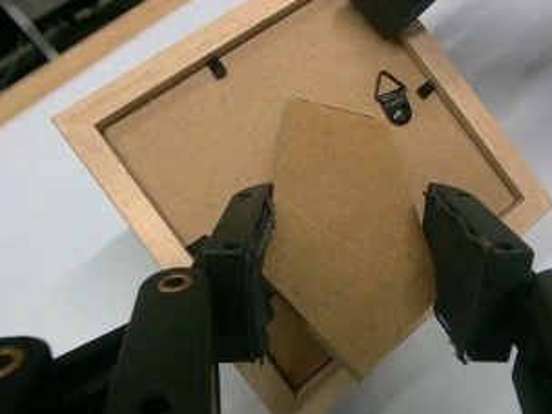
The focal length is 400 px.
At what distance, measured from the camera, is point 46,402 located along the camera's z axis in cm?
5.6

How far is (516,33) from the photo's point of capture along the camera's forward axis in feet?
0.694

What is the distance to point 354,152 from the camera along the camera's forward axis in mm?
106

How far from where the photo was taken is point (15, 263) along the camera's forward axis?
227mm

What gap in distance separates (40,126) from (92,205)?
10.5 cm

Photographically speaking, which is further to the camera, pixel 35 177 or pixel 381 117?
pixel 35 177

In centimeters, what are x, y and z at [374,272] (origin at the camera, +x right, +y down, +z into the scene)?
(2.1, 1.4, 8.4)

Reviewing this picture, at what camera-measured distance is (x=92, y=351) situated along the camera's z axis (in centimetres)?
6.7

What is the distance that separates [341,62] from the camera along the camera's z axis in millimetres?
133

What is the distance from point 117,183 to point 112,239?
0.116 metres

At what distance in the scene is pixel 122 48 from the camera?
1.083 ft

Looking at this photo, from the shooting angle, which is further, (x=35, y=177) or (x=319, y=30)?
(x=35, y=177)

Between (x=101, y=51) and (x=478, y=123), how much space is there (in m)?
0.358

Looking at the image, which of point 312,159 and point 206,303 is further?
point 312,159

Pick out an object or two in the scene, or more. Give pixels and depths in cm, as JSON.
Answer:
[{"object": "stand", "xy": [341, 250], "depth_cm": 8.5}]

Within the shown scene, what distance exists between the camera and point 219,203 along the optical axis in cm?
11.8

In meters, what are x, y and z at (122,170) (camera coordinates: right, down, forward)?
(-0.041, -0.010, 0.111)

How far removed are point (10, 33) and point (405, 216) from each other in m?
2.102
